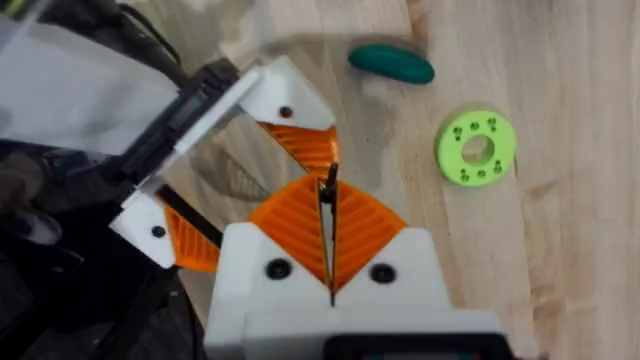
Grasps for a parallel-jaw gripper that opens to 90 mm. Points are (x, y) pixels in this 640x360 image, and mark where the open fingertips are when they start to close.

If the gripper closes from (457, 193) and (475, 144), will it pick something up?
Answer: Yes

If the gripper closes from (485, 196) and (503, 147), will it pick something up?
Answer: No

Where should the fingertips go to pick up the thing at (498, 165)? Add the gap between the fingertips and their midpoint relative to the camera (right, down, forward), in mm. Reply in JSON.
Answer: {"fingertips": [[442, 184], [469, 148]], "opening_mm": 52, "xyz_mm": [156, -9, 434]}

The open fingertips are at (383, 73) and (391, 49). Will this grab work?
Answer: No

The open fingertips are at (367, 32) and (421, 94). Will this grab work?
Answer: Yes

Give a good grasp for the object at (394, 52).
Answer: [[383, 86], [398, 37]]

